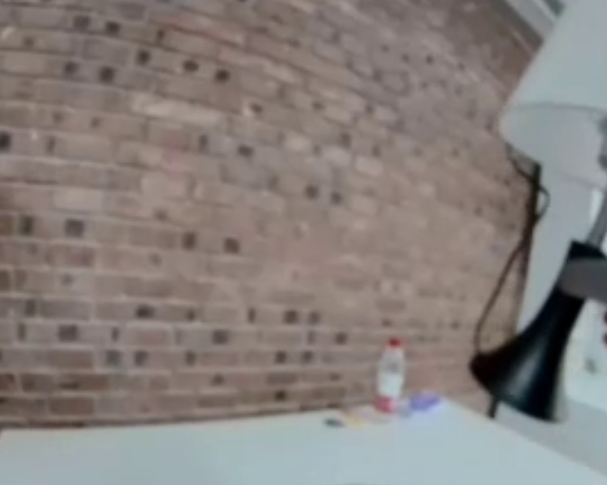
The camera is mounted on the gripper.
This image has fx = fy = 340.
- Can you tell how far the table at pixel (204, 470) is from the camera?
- Measured from the camera, the table at pixel (204, 470) is 49.4 centimeters away.
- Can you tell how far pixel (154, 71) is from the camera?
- Measured from the camera, pixel (154, 71) is 76.2 centimeters away.
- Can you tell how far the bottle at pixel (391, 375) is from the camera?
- Measured from the camera, the bottle at pixel (391, 375) is 74.4 centimeters away.
